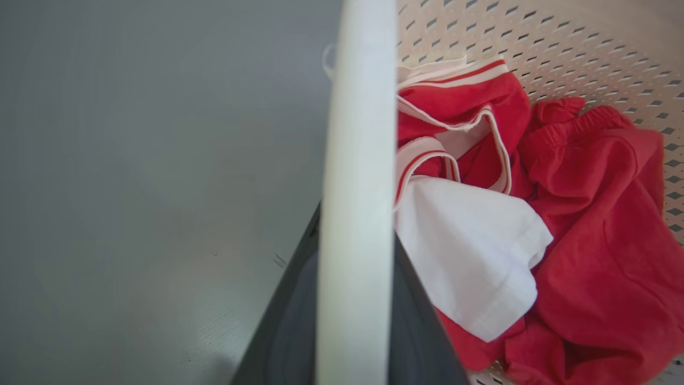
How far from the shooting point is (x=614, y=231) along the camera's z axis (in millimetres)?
133

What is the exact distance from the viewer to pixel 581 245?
130 mm

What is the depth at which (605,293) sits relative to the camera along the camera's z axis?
127 mm

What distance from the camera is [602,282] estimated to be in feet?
0.422

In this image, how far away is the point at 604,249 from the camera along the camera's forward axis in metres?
0.131

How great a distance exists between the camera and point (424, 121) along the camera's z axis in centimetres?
14.6

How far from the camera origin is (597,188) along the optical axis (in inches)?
5.17

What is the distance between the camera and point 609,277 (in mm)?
128
